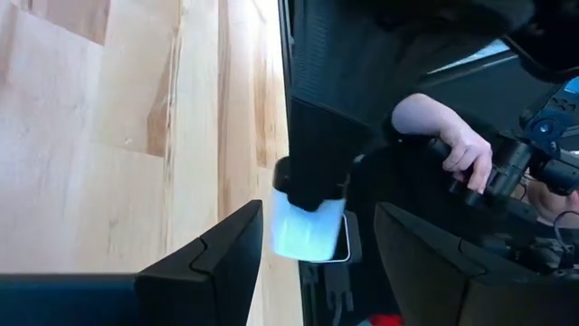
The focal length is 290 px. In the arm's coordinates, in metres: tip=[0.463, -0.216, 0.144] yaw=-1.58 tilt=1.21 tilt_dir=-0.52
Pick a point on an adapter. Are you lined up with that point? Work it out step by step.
Adapter: at (308, 230)
Where the gripper would land if lowered vertically: (298, 222)
Offset right in the picture ≈ 0.002 m
Offset up in the picture ≈ -0.003 m
Picture right, in the arm's axes = (cos(yaw), sin(yaw)) = (cos(-1.58), sin(-1.58)) = (-0.009, -1.000)
Picture up, in the arm's axes = (-sin(yaw), cos(yaw)) = (1.000, -0.009)
Move = offset right × picture right + offset up × picture up = 0.002 × (-0.009, -1.000) + (-0.003) × (1.000, -0.009) = (-0.003, -0.002) m
Target = tip + move = (0.463, -0.216) + (-0.003, -0.002) = (0.460, -0.218) m
Length of the move = √((-0.003)² + (-0.002)²) = 0.004 m
Lined up (within 0.02 m)? 0.004 < 0.02, so yes
